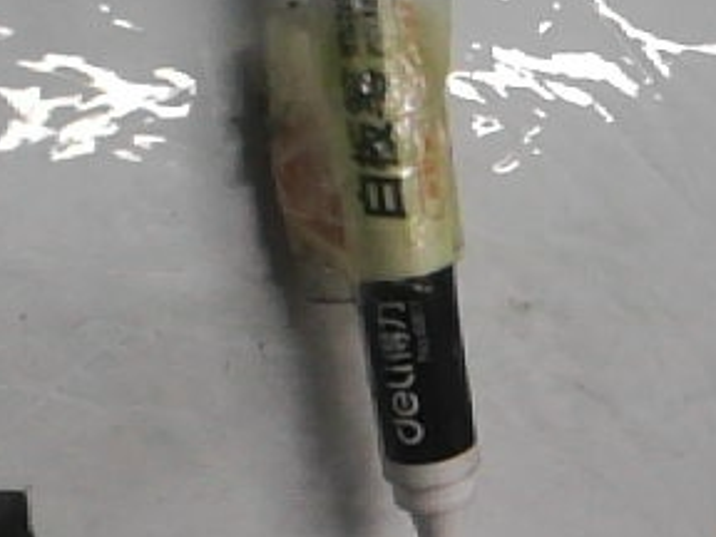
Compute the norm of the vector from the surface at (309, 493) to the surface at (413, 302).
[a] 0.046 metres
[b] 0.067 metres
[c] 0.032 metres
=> a
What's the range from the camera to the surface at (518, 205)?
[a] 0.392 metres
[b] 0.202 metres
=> b
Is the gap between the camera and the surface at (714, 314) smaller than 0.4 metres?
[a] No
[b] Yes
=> b
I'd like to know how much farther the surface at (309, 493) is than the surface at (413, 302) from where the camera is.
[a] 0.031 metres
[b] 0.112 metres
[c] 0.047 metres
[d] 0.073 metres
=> a
